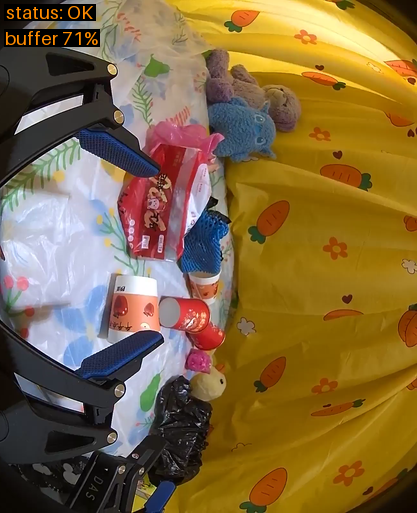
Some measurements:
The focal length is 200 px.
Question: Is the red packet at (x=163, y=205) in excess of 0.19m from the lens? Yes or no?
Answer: yes

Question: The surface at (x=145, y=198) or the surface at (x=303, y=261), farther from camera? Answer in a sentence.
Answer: Of the pair the surface at (x=145, y=198) and the surface at (x=303, y=261), the one farther out is the surface at (x=303, y=261).

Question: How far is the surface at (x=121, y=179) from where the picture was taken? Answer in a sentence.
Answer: The distance from the camera to the surface at (x=121, y=179) is 0.222m.

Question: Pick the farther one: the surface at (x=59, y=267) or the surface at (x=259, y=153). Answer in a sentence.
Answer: Of the two, the surface at (x=59, y=267) and the surface at (x=259, y=153), the farther is the surface at (x=259, y=153).

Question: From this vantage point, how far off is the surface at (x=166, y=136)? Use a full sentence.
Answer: The distance from the camera to the surface at (x=166, y=136) comes out to 0.238m.

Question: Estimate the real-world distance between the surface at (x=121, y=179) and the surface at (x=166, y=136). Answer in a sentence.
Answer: Measured in 3D, the distance from the surface at (x=121, y=179) to the surface at (x=166, y=136) is 0.090m.

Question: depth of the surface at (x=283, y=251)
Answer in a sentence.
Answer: In this image, the depth of the surface at (x=283, y=251) is roughly 0.576m.

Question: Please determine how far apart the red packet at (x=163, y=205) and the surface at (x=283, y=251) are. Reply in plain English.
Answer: Straight-line distance, the red packet at (x=163, y=205) to the surface at (x=283, y=251): 0.439m.

